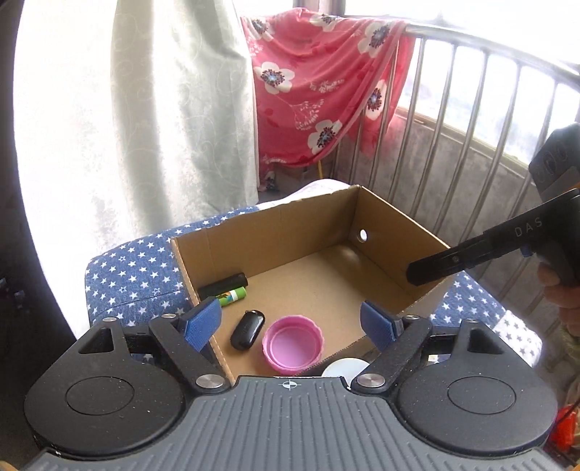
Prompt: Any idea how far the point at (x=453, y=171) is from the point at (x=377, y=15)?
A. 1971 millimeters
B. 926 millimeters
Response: B

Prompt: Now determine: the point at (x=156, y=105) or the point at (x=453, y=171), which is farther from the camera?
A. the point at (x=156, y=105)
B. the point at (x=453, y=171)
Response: B

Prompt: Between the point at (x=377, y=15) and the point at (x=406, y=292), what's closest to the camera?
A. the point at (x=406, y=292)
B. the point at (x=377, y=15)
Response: A

